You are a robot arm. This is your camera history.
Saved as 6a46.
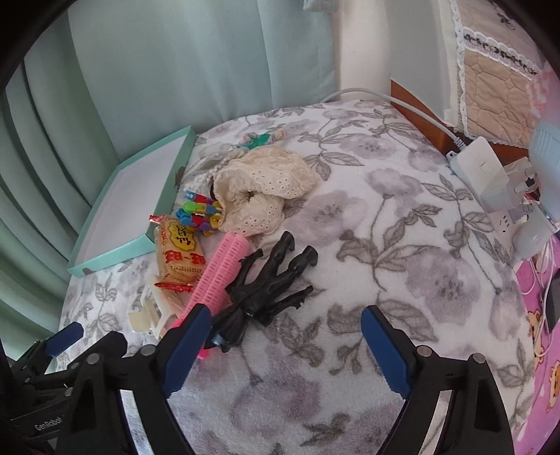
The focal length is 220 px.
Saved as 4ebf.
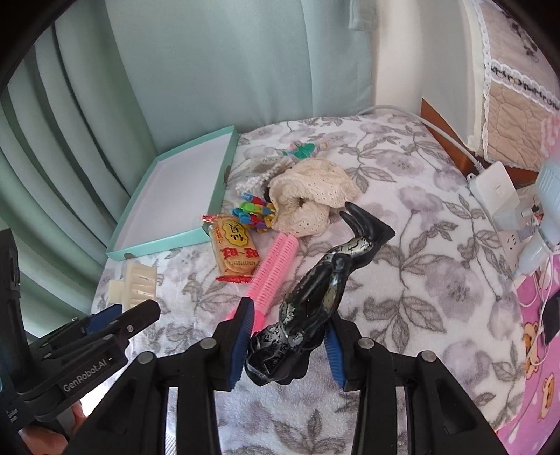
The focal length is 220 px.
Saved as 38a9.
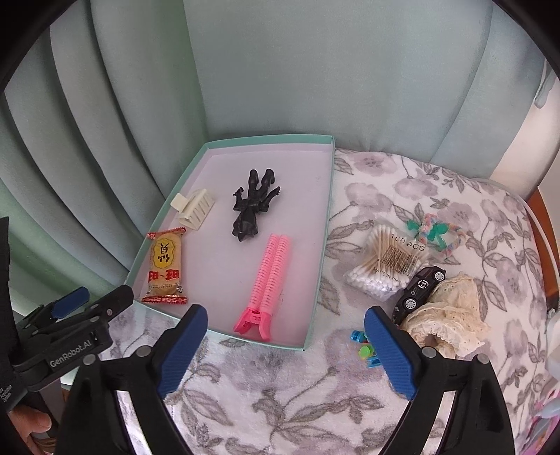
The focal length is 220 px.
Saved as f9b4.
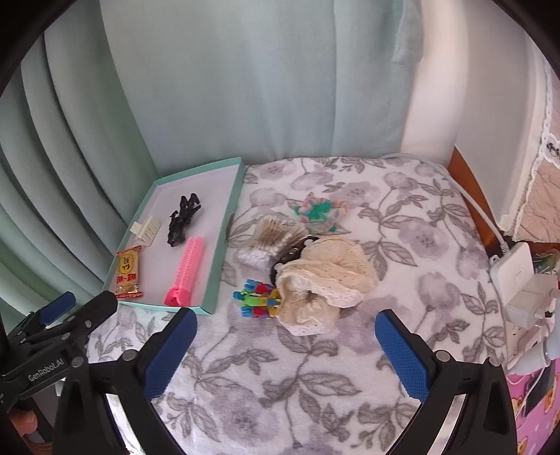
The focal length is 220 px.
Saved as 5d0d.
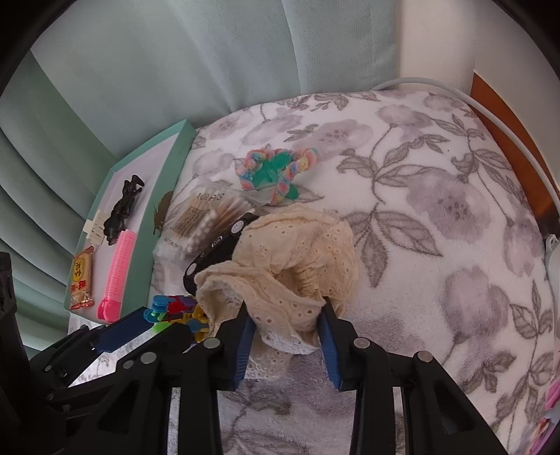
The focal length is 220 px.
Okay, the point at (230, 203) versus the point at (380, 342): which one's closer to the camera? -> point at (380, 342)
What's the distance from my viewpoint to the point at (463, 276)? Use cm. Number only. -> 10.4
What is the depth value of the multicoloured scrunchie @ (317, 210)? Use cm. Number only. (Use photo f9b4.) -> 28.6
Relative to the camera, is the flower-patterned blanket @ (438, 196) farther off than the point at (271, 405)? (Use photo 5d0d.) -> yes
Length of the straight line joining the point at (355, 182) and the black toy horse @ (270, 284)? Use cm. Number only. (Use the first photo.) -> 14.3
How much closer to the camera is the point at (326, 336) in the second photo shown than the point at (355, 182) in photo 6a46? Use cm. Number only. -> 11.8
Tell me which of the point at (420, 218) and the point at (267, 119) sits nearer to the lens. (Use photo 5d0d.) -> point at (420, 218)
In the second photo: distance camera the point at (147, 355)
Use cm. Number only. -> 6.3
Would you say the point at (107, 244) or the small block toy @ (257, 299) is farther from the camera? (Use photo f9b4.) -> point at (107, 244)
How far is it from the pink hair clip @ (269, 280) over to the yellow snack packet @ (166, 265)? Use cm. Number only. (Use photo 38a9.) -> 12.7
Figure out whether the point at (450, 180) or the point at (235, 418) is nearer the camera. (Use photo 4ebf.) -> point at (235, 418)
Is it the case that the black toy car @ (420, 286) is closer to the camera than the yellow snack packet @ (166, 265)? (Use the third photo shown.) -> yes
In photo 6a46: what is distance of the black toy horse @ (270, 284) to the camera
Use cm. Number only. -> 15.3
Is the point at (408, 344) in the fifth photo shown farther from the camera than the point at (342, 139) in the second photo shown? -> no
